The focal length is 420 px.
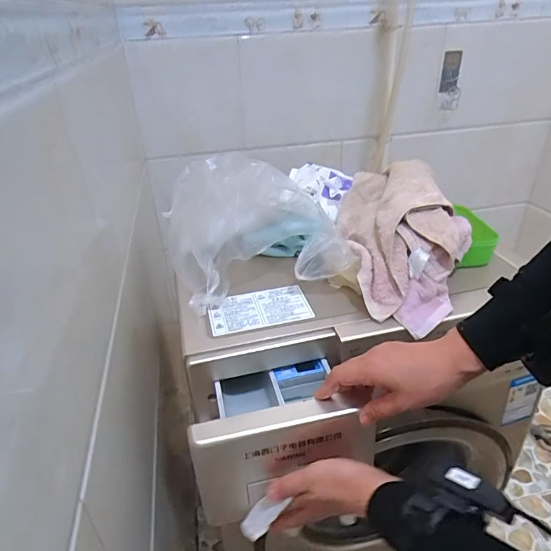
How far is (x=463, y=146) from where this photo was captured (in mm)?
1400

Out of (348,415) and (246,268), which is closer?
(348,415)

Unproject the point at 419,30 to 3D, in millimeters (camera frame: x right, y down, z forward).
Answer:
(385, -655, 1131)

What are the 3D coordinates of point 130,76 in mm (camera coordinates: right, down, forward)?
(-323, -445, 945)

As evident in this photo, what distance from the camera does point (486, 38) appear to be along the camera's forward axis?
123.9 centimetres

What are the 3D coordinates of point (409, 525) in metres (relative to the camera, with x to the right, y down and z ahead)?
(0.110, 0.206, 0.348)

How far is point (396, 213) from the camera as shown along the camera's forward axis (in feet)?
2.058

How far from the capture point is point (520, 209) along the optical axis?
1.575 meters

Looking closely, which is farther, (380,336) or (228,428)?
(380,336)

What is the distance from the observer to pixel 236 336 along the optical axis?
58.5 cm

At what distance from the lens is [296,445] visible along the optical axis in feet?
1.551

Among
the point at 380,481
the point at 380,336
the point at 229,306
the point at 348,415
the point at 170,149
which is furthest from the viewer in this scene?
the point at 170,149

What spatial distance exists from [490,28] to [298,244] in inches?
39.48

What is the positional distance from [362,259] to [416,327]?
125 millimetres

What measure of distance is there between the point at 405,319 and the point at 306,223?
0.233 metres

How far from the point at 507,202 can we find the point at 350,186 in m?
1.043

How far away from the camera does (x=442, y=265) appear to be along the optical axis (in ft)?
2.054

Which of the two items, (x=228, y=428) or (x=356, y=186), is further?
(x=356, y=186)

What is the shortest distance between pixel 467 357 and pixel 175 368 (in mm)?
1374

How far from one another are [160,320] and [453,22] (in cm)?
127.9

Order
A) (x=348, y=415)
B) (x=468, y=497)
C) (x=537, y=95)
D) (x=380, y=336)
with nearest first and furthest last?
(x=468, y=497), (x=348, y=415), (x=380, y=336), (x=537, y=95)

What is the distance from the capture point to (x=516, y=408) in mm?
740

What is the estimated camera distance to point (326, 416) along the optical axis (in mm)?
469
